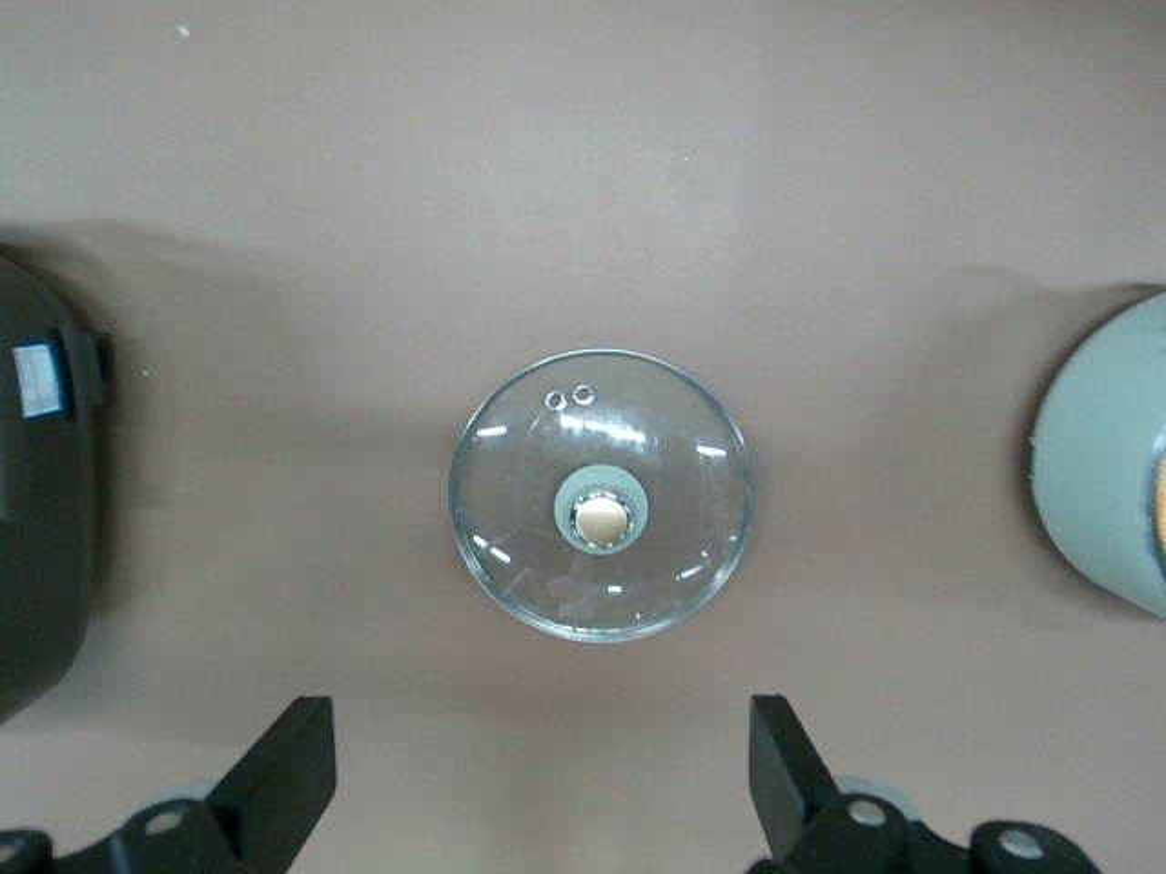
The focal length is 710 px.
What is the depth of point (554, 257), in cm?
52.3
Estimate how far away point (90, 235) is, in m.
0.519
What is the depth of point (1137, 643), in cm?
58.9
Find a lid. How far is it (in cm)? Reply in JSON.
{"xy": [602, 481], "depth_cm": 50.3}
